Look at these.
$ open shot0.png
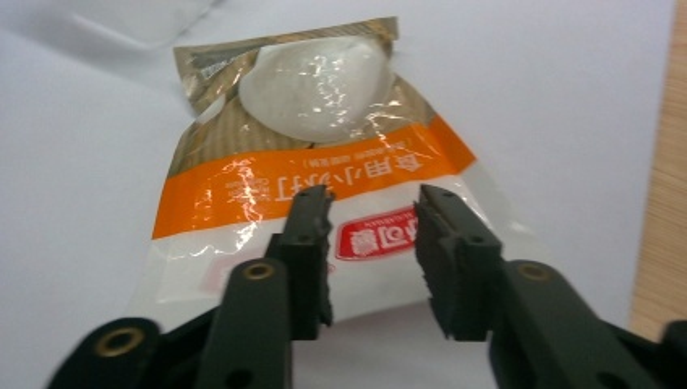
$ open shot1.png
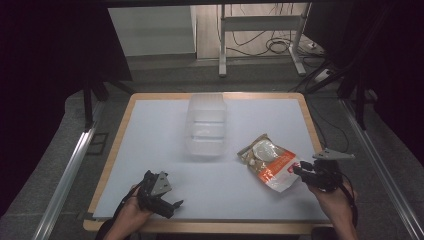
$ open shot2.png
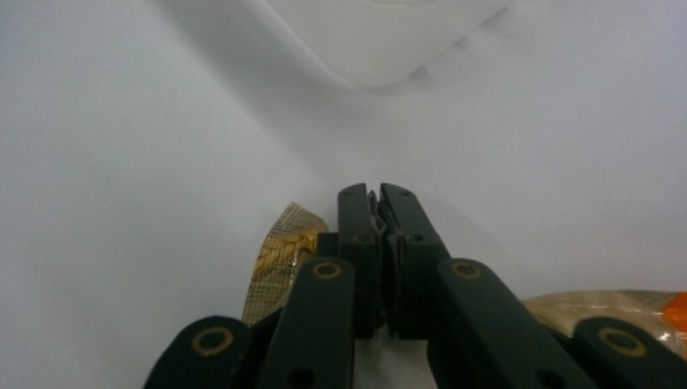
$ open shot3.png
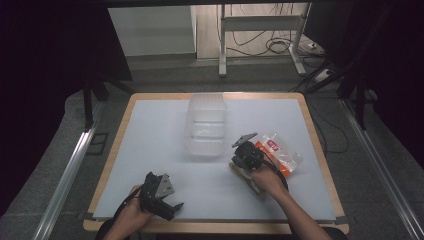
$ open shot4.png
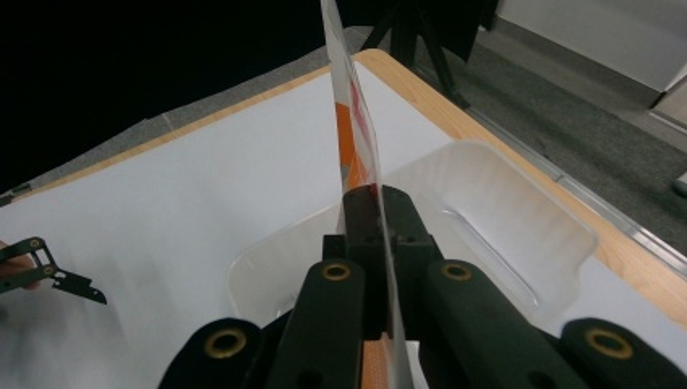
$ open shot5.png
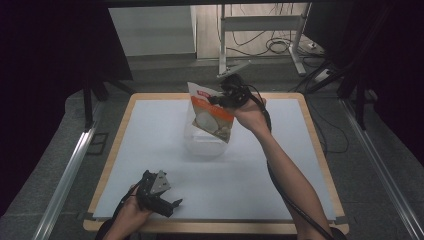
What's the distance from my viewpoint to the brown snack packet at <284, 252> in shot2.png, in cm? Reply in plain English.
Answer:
It's roughly 9.5 cm from the lens.
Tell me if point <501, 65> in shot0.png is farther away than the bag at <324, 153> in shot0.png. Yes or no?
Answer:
Yes
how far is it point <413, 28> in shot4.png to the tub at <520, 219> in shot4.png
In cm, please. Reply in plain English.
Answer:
roughly 131.5 cm
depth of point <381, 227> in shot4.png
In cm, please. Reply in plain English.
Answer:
It's roughly 8.3 cm from the lens.
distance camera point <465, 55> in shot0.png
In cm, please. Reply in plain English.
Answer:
Around 24.6 cm.
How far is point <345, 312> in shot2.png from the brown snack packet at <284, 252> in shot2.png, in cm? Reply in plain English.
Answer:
It's about 4.0 cm.
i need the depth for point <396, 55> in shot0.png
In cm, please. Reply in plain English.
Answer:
Its depth is about 25.3 cm.
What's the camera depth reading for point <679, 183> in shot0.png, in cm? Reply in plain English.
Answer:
That's 20.1 cm.
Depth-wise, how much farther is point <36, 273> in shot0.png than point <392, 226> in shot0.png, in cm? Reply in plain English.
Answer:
Depth difference is 4.6 cm.
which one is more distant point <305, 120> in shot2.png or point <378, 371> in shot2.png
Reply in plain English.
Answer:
Point <305, 120> in shot2.png sits farther back.
